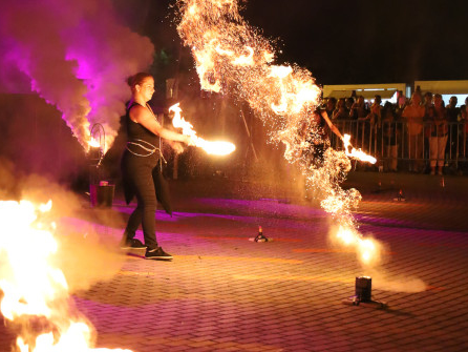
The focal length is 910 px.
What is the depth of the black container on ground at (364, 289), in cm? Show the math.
Edge pixels: (364, 276), (364, 303)
True size ≈ 25.7 cm
Size in the image = 303 - 276 = 27 px
Distance from the camera = focal length * true size / size in the image = 910 * 25.7 / 27 = 866.2 cm
